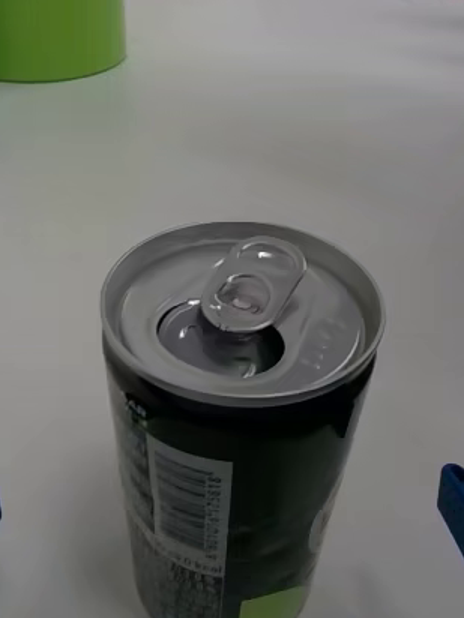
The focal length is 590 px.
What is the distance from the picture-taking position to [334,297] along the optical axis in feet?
0.377

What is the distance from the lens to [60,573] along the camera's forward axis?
0.560ft

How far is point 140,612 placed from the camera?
163mm

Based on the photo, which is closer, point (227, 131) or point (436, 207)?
point (436, 207)

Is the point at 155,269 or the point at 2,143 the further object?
the point at 2,143

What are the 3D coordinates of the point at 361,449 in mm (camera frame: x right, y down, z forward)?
(46, 50, 210)

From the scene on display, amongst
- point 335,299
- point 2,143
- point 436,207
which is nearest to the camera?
point 335,299

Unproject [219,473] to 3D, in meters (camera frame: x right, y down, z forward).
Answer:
(-0.002, 0.029, 0.102)

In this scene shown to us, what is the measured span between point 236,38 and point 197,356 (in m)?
0.574

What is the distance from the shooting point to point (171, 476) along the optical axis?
0.353 feet

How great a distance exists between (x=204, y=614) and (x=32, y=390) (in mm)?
119

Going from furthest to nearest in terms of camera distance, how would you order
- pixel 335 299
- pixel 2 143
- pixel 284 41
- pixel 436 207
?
1. pixel 284 41
2. pixel 2 143
3. pixel 436 207
4. pixel 335 299

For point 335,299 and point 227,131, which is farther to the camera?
point 227,131

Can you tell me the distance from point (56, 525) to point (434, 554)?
0.118m

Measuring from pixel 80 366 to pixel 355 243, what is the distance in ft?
0.519

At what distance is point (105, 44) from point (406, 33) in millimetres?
332

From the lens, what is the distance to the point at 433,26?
0.663m

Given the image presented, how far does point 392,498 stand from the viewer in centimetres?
19.4

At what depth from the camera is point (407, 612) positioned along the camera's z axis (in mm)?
166

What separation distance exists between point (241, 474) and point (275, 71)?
0.493 meters

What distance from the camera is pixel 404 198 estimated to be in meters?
0.353

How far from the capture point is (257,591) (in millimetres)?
133

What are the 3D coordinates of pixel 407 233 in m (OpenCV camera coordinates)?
(0.095, -0.041, 0.323)
